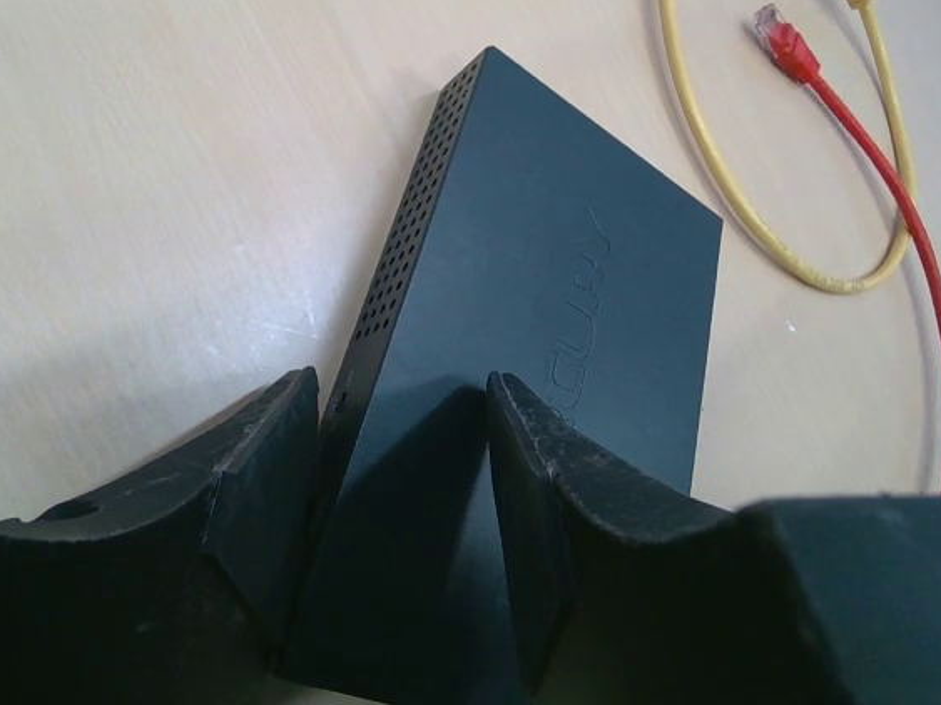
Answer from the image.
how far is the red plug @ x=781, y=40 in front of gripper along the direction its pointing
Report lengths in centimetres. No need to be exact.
about 20 centimetres
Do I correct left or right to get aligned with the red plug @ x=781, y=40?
right
